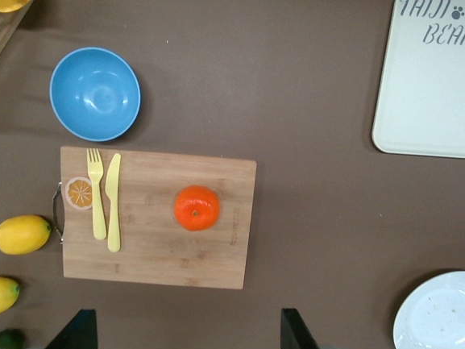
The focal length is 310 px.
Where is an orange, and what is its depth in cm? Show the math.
Position in the image: (197, 205)
Edge pixels: (174, 207), (219, 207)
Apparent size = 219 - 174 = 45 px
True size ≈ 7.2 cm
Depth = focal length × true size / apparent size = 310 × 7.2 / 45 = 49.6 cm
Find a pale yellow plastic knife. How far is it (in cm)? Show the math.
Position in the image: (113, 173)
Edge pixels: (113, 156), (113, 251)
Apparent size = 251 - 156 = 95 px
True size ≈ 16.8 cm
Depth = focal length × true size / apparent size = 310 × 16.8 / 95 = 54.8 cm
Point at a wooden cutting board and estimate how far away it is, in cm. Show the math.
Position in the image: (161, 253)
Edge pixels: (64, 211), (249, 225)
Apparent size = √((249 - 64)² + (225 - 211)²) = 186 px
True size ≈ 32.5 cm
Depth = focal length × true size / apparent size = 310 × 32.5 / 186 = 54.2 cm
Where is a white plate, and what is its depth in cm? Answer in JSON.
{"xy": [429, 320], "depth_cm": 60.6}
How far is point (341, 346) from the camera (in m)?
0.619
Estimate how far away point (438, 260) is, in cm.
58.6
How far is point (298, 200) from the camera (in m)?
0.558
